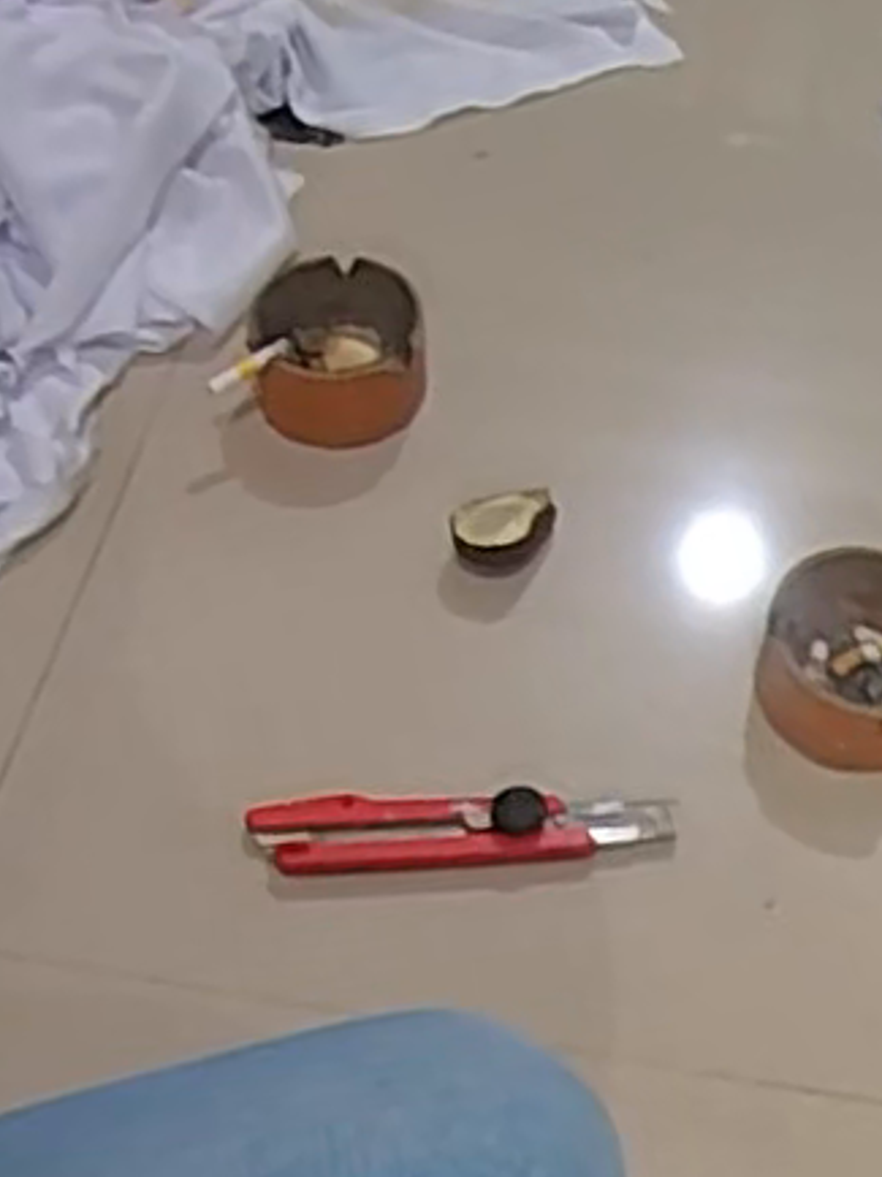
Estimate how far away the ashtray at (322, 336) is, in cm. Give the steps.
Edge pixels: (334, 257), (334, 451)
Real size across the view: about 9.3 cm
Size in the image = 451 - 257 = 194 px
Focal length: about 1690 px
Depth = focal length * real size / size in the image = 1690 * 9.3 / 194 = 81.0 cm
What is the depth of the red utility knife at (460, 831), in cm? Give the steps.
Edge pixels: (248, 839), (672, 820)
Real size across the view: about 16.6 cm
Size in the image = sqrt((672 - 248)^2 + (839 - 820)^2) = 424 px
Depth = focal length * real size / size in the image = 1690 * 16.6 / 424 = 66.2 cm
